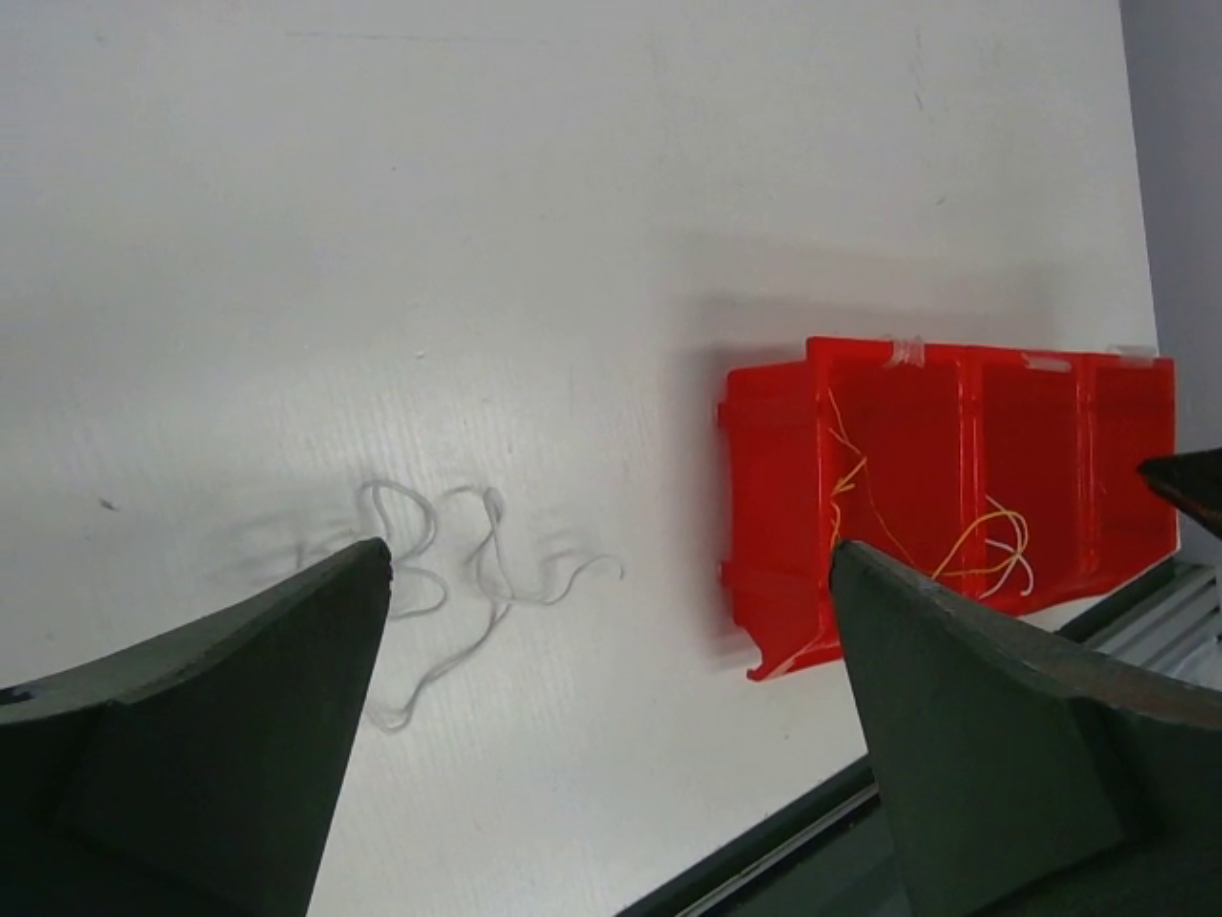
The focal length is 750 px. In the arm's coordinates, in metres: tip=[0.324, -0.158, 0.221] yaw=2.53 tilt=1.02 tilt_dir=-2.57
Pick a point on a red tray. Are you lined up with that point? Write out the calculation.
Red tray: at (1045, 434)
Where the gripper would land, going straight down: (364, 517)
Gap right in the image: about 0.419 m
Gap up in the image: about 0.045 m
Image right, in the arm's axes = (cos(yaw), sin(yaw)) = (cos(2.53), sin(2.53)) = (-0.819, 0.574)
Image up, in the arm's axes = (-sin(yaw), cos(yaw)) = (-0.574, -0.819)
Move = gap right * image right + gap up * image up = 0.419 * (-0.819, 0.574) + 0.045 * (-0.574, -0.819) = (-0.369, 0.204) m
New position = tip + move = (0.324, -0.158) + (-0.369, 0.204) = (-0.045, 0.046) m
Distance to move = sqrt((-0.369)^2 + 0.204^2) = 0.422 m
Lined up (within 0.02 m)? 0.422 >= 0.02, so no
